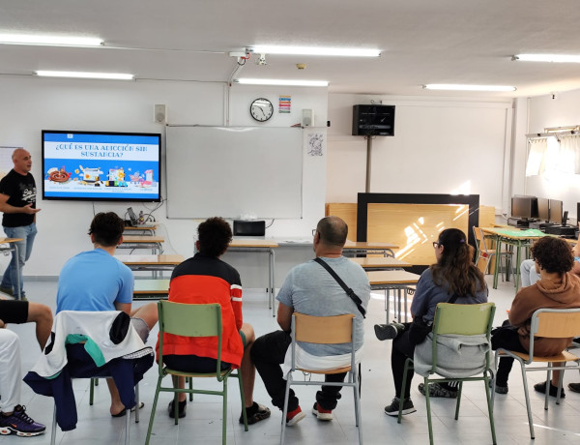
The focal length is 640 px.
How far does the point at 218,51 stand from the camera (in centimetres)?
650

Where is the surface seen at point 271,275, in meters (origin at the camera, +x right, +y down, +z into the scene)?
(-0.21, 0.58, 7.09)

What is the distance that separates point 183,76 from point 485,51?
13.0 ft

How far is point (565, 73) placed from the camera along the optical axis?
299 inches

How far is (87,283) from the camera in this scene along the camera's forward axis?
10.6ft

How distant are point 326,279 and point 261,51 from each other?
3.64m

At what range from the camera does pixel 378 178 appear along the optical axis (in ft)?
33.2

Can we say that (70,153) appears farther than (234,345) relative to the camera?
Yes

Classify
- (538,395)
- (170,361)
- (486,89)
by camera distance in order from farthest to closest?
(486,89) > (538,395) > (170,361)

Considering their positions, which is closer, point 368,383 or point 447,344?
point 447,344

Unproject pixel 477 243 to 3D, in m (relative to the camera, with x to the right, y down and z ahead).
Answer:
(2.73, 0.30, 9.38)

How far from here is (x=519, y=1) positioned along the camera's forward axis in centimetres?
438

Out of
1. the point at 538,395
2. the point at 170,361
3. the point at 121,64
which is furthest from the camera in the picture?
the point at 121,64

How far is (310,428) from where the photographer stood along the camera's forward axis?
11.9 feet

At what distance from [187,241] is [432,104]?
4413 mm

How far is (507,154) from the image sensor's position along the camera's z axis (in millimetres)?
10375

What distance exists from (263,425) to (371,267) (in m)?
2.17

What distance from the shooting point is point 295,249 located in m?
7.30

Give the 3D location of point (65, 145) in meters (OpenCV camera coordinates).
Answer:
(-2.97, -1.02, 8.48)

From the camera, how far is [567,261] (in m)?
3.65

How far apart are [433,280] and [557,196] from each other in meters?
6.69

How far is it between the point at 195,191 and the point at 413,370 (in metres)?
5.56

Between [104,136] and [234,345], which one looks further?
[104,136]
